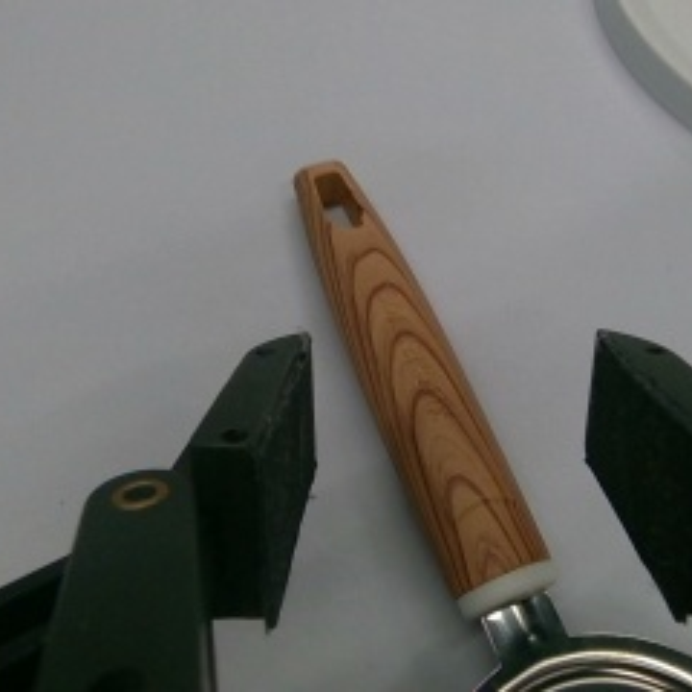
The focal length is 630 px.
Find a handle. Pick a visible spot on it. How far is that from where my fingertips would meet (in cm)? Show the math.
Where the fingertips would meet: at (442, 387), depth: about 11.4 cm
Handle: at (480, 526), depth: about 11.5 cm
Forward = object depth - fingertip depth = 11.5 - 11.4 = 0.1 cm
Right of the fingertips: about 0.7 cm
Down from the fingertips: about 2.6 cm
Distance = sqrt(forward^2 + right^2 + down^2) = sqrt(0.1^2 + 0.7^2 + 2.6^2) = 2.7 cm
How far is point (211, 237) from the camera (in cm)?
16.9
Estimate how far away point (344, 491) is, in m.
0.138
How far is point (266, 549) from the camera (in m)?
0.074
